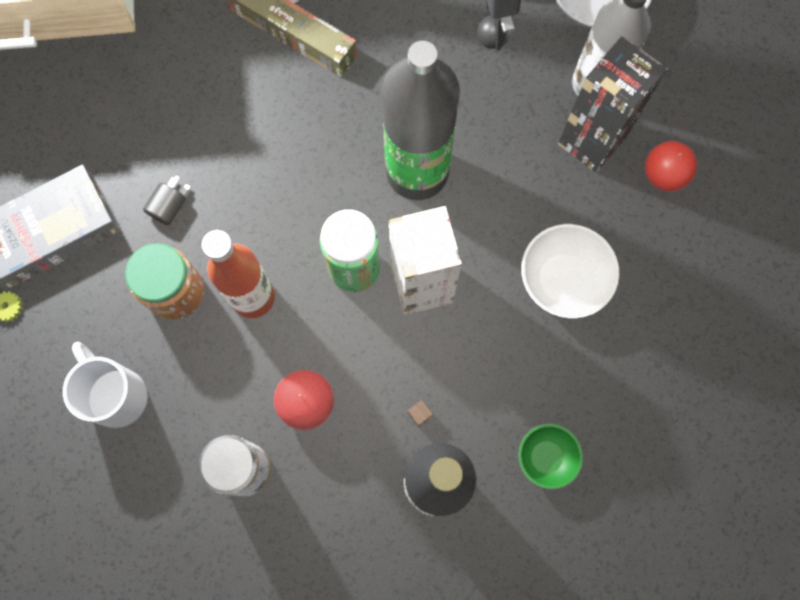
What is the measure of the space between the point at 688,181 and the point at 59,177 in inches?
33.16

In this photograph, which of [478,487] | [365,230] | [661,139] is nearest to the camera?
[365,230]

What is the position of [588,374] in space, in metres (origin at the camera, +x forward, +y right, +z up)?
(1.119, 0.247, -0.098)

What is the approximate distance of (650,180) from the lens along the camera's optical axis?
1.159 metres

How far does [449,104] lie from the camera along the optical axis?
3.113ft

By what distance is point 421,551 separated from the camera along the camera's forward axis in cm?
106.5

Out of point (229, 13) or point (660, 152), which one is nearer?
point (660, 152)

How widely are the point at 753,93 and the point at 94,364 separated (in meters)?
0.972

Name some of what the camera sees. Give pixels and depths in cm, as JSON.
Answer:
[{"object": "bowl", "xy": [570, 271], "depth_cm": 114.9}, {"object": "bottle", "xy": [238, 276], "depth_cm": 98.4}]

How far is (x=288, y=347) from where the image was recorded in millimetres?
1129

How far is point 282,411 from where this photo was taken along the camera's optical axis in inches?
41.37

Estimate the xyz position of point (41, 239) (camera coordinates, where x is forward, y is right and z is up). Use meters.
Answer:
(1.123, -0.472, 0.080)

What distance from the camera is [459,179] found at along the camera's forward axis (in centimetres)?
118.6

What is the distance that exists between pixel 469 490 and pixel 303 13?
709 mm

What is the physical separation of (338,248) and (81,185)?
0.387 metres

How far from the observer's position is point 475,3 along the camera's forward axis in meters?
1.254

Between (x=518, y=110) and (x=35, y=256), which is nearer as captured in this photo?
(x=35, y=256)

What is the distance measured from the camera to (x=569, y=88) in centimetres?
122.0
